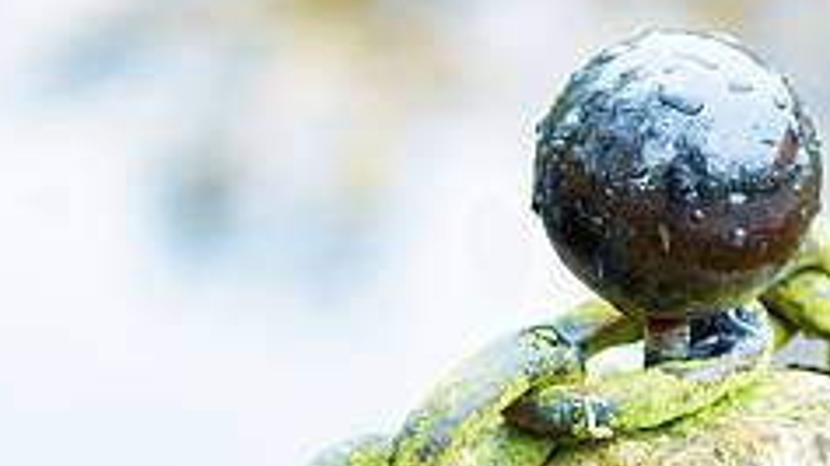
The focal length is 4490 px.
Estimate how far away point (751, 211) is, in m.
1.114
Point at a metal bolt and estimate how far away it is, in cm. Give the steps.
Location: (677, 183)
Edge pixels: (670, 33), (688, 355)
Size in pixels = √((688 − 670)² + (355 − 33)²) = 323 px
Physical size ≈ 8.0 cm
Distance = focal length × physical size ÷ size in pixels = 4490 × 8.0 ÷ 323 = 111.2 cm
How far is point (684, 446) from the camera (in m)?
1.103
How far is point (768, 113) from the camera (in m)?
1.119
